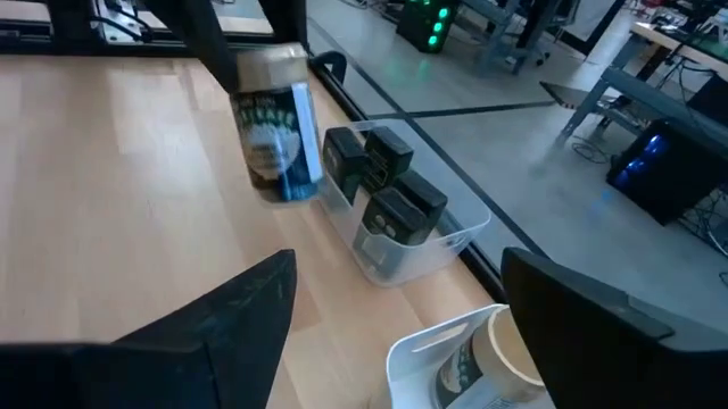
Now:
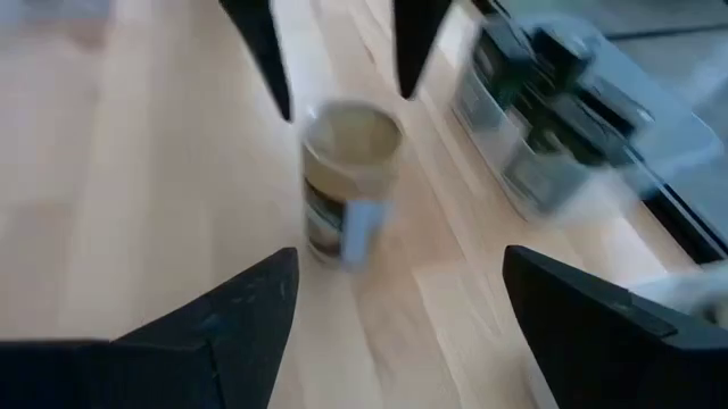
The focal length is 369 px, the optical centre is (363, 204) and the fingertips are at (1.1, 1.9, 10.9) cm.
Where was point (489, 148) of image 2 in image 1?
[342, 226]
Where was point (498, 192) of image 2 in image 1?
[351, 262]
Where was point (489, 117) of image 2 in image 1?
[340, 202]
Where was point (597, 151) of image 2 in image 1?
[411, 231]
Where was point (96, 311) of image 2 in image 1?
out of view
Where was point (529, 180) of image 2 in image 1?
[373, 253]
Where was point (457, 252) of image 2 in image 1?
[317, 315]
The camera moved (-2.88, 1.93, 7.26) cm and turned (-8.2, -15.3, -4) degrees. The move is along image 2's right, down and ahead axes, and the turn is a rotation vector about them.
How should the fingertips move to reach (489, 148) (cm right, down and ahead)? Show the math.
Match in image 1: (342, 226)
Lens distortion: small
Corrected for the turn = (342, 226) rotated by (8.2, 15.3, 4) degrees = (442, 175)
Parallax in x = 442 − 489 = -47 px
Pixels from centre = 442 − 363 = 79 px
Depth = (focal length × move right − pixels from centre × move ahead) / parallax = (369 × (-2.88) − 79 × 7.26) / (-47) = (-1062.72 − 573.54) / (-47) = -1636.26 / (-47) = 34.8 cm
Right of the camera = (x − centre x) × depth / focal length = (489 − 363) × 34.8 / 369 = 11.9 cm
Down from the camera = (y − centre y) × depth / focal length = (148 − 204) × 34.8 / 369 = -5.3 cm
From the fingertips = (right, down, depth) − fingertips = (11.9, -5.3, 34.8) − (1.1, 1.9, 10.9) = (10.8, -7.2, 23.9) cm
Would the fingertips close on that exact spot? no
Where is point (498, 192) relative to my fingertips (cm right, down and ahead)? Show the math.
Match in image 1: (351, 262)
Lens distortion: small
Corrected for the turn = (351, 262) rotated by (8.2, 15.3, 4) degrees = (449, 212)
Parallax in x = 449 − 498 = -49 px
Pixels from centre = 449 − 363 = 86 px
Depth = (focal length × move right − pixels from centre × move ahead) / parallax = (369 × (-2.88) − 86 × 7.26) / (-49) = (-1062.72 − 624.36) / (-49) = -1687.08 / (-49) = 34.4 cm
Right of the camera ≈ 12.7 cm
Down from the camera ≈ -1.1 cm
From the fingertips = (right, down, depth) − fingertips = (12.7, -1.1, 34.4) − (1.1, 1.9, 10.9) = (11.6, -3.0, 23.5) cm
Would the fingertips close on that exact spot? no
